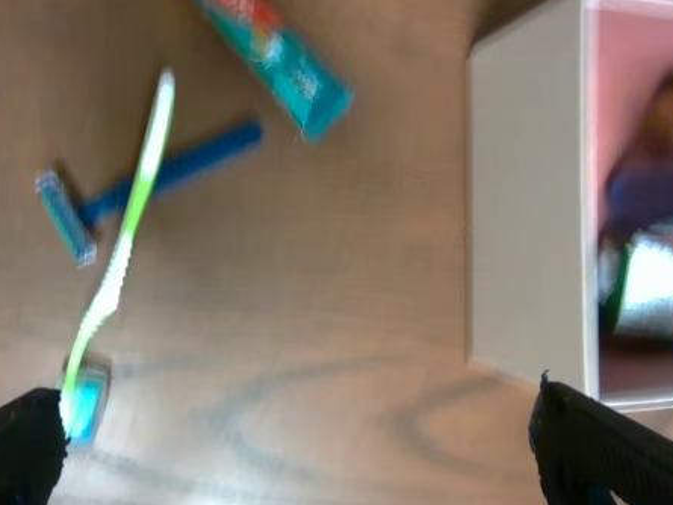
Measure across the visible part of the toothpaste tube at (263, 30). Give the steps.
Real size ≈ 2.8 cm
Opposite edges: (240, 53), (279, 17)
Size in pixels = sqrt((279 - 240)^2 + (53 - 17)^2) = 53 px
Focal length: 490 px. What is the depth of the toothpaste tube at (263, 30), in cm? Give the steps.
Depth = focal length * real size / size in pixels = 490 * 2.8 / 53 = 25.9 cm
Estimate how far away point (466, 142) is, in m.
0.30
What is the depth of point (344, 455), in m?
0.28
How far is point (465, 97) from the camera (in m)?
0.30
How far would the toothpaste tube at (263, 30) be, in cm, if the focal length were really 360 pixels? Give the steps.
Depth = focal length * real size / size in pixels = 360 * 2.8 / 53 = 19.0 cm
